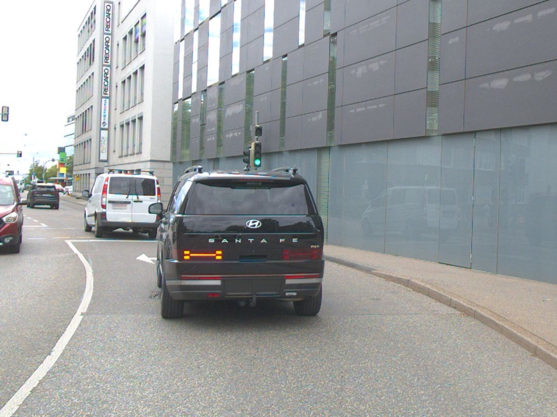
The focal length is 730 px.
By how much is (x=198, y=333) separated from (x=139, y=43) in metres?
47.3

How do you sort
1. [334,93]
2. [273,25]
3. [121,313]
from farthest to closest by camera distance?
[273,25] → [334,93] → [121,313]

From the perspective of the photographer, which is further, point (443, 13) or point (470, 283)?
point (443, 13)

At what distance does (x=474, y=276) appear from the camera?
1334 cm

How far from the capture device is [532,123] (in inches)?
534

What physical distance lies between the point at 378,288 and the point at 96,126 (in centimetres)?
6649

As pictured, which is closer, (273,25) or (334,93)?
(334,93)

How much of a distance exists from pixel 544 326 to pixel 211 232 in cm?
364

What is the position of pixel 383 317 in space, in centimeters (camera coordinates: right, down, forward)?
(127, 126, 889)

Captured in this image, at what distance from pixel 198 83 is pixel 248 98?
26.1ft

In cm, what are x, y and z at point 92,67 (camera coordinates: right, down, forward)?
(-2005, -1456, 7913)

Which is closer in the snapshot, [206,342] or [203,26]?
[206,342]

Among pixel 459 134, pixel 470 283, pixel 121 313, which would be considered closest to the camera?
pixel 121 313

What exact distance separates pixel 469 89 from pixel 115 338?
407 inches

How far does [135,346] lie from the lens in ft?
23.7

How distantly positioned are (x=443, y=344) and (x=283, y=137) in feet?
61.8

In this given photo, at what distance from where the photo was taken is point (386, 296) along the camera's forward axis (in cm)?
1074

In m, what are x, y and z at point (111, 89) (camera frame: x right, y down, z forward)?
(-14.90, -10.12, 65.33)

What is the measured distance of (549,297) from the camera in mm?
10366

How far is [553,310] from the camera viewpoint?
29.5 ft

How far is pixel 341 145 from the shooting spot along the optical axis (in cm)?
2135

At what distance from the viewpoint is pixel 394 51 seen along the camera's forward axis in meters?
18.4

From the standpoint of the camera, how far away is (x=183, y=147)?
3964 cm
